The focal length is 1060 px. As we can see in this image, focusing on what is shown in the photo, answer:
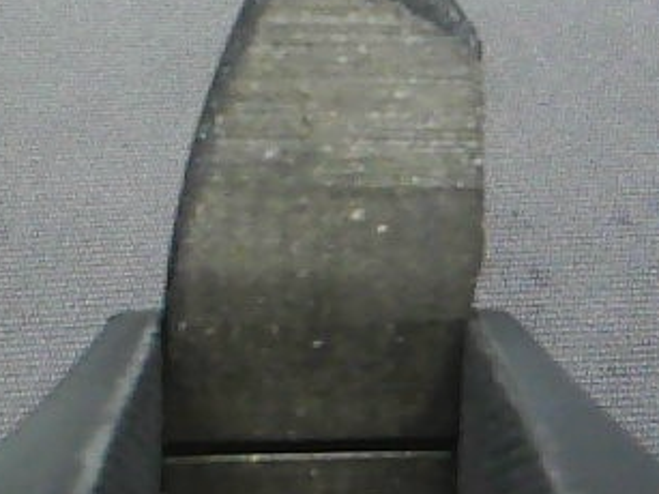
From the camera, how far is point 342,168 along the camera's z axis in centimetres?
11.5

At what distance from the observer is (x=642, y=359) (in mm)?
337

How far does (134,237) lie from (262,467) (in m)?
0.244

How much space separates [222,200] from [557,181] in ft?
0.904

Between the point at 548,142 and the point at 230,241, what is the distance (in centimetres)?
28.6

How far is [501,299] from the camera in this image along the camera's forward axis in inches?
13.66

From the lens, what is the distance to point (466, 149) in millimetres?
115

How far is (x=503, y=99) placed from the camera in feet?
1.294

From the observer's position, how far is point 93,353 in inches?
4.16

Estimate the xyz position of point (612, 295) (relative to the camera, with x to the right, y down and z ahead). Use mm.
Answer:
(91, 15, 349)

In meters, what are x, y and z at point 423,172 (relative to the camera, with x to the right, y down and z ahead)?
(0.010, -0.008, 0.115)

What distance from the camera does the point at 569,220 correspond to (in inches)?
14.37

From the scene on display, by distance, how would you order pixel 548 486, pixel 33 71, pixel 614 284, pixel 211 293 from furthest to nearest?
pixel 33 71 → pixel 614 284 → pixel 211 293 → pixel 548 486

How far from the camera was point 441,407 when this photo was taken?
0.119m

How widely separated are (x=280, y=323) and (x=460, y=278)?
2.0 cm

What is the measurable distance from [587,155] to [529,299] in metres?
0.066

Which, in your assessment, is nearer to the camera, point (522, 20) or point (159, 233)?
point (159, 233)

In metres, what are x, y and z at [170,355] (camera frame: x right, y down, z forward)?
(-0.017, 0.012, 0.116)

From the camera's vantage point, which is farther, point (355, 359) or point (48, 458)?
point (355, 359)

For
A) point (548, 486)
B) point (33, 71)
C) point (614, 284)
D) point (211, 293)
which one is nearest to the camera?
point (548, 486)

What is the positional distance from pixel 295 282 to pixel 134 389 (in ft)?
0.078

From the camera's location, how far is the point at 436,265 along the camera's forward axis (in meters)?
0.115
